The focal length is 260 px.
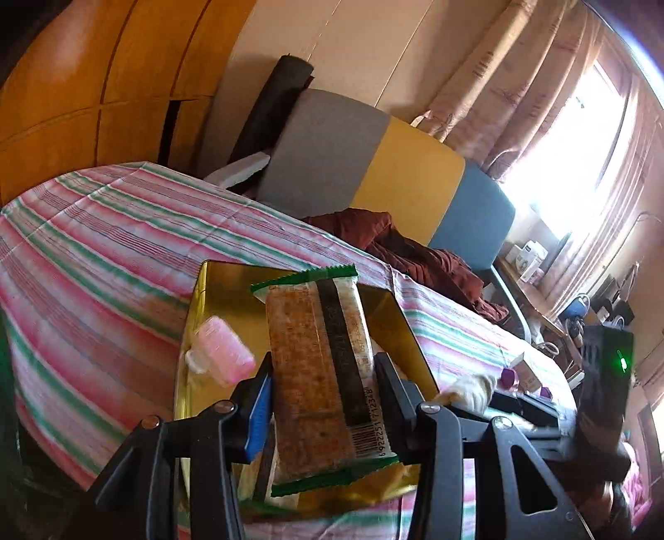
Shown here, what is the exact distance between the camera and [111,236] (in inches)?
11.84

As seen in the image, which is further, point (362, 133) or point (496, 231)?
point (496, 231)

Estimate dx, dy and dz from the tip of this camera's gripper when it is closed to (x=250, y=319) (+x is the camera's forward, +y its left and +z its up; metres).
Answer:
(0.180, 0.095, -0.002)

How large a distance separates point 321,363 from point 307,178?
968 millimetres

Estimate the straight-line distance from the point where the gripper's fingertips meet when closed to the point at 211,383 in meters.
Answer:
0.164

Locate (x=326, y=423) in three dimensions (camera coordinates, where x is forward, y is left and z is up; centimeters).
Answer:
(9.3, 0.0, -5.3)

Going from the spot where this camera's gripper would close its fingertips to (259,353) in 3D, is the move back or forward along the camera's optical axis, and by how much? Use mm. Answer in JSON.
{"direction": "forward", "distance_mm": 150}

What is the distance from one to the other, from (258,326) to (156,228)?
0.260 meters

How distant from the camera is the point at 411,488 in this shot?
0.563 ft

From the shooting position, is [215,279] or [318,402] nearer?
[318,402]

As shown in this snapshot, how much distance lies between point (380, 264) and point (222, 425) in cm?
51.4

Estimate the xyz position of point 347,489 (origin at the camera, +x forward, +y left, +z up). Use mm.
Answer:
(192, -21, -192)

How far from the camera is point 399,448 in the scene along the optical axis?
0.071 meters

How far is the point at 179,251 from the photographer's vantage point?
34.5cm

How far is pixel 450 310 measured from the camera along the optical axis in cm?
54.4

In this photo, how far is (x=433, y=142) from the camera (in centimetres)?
87.1

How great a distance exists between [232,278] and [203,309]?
53 mm

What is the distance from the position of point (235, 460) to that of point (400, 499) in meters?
0.242

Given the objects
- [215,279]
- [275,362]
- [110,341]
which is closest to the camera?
[275,362]

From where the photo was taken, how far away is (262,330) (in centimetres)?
30.5

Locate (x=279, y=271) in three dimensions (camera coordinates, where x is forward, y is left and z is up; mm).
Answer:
(322, 60, 24)

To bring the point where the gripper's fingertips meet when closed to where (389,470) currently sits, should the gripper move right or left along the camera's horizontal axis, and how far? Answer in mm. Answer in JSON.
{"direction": "right", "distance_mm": 55}

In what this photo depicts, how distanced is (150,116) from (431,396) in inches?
46.18

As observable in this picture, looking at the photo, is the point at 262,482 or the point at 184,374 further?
the point at 184,374

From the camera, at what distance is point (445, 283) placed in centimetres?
65.0

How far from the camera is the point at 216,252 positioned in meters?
0.376

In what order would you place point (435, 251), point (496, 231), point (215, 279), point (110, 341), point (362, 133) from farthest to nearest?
1. point (496, 231)
2. point (362, 133)
3. point (435, 251)
4. point (215, 279)
5. point (110, 341)
